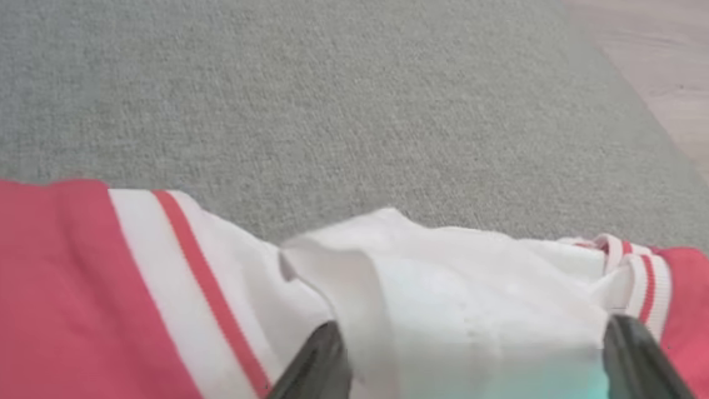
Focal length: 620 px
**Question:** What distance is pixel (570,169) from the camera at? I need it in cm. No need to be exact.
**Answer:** Around 25 centimeters.

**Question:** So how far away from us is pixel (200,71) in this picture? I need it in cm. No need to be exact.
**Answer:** It's roughly 23 centimeters from the lens.

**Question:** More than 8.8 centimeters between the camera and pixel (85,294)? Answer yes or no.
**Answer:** yes

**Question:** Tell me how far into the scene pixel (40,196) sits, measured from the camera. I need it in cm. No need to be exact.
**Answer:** Around 14 centimeters.

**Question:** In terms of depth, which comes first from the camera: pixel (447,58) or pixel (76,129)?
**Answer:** Going with pixel (76,129).

